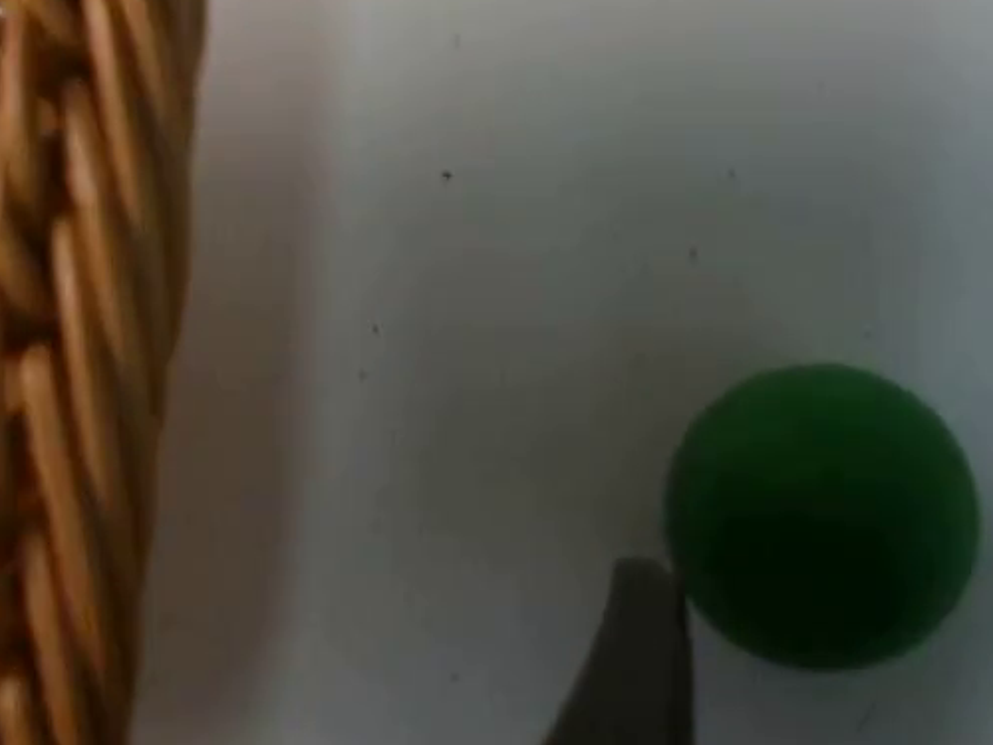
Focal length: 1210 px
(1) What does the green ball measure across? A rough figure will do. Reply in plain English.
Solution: The width across the green ball works out to 4 cm.
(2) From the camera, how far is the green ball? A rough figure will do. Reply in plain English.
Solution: The green ball lies at roughly 16 cm from the camera.
